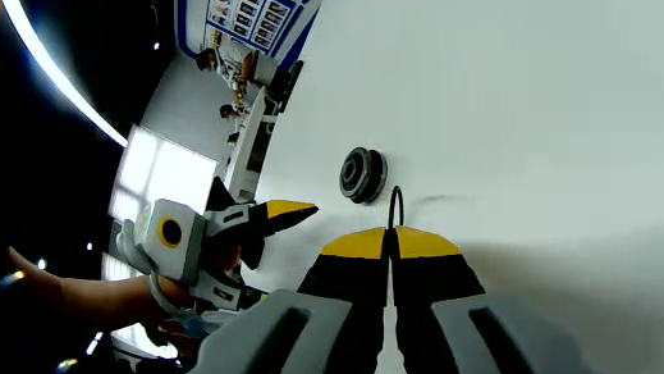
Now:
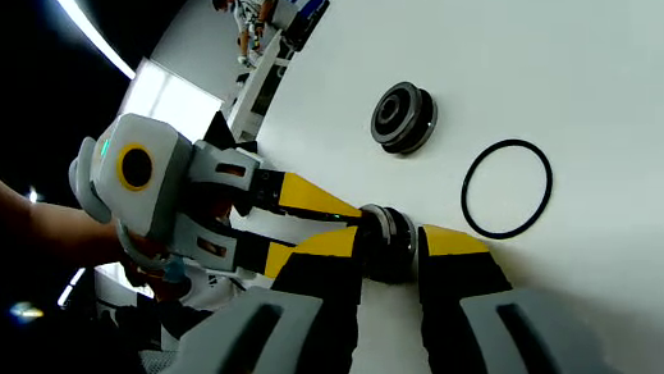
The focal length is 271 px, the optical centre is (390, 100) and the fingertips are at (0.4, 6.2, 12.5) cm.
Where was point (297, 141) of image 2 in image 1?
[287, 190]
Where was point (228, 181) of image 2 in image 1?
[234, 223]
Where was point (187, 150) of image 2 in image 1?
[202, 222]
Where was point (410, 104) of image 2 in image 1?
[363, 165]
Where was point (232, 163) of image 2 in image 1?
[234, 212]
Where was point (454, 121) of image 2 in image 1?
[403, 169]
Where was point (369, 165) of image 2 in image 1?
[342, 213]
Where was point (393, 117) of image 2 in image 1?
[352, 176]
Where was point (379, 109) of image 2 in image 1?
[343, 171]
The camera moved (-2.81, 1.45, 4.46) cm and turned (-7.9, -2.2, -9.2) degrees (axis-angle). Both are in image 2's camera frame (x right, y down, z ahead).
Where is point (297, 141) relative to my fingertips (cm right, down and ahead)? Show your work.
In image 1: (287, 190)
Lens distortion: small
Without the rotation = (287, 190) rotated by (7.9, 2.2, 9.2) degrees = (292, 134)
Shift in y = 134 - 141 = -7 px, too small to triangulate
Depth ≈ 32.9 cm
Right of the camera ≈ -11.9 cm
Down from the camera ≈ 5.3 cm
From the fingertips = (right, down, depth) - fingertips = (-11.9, 5.3, 32.9) - (0.4, 6.2, 12.5) = (-12.3, -0.9, 20.4) cm
Would closing now pinch that exact spot? no
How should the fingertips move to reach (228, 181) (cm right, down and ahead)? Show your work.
In image 1: (234, 223)
Lens distortion: too large to triangulate
Depth ≈ 13.8 cm
Right of the camera ≈ -9.8 cm
Down from the camera ≈ 4.9 cm
From the fingertips = (right, down, depth) - fingertips = (-9.8, 4.9, 13.8) - (0.4, 6.2, 12.5) = (-10.2, -1.3, 1.3) cm
Would closing now pinch that exact spot? no
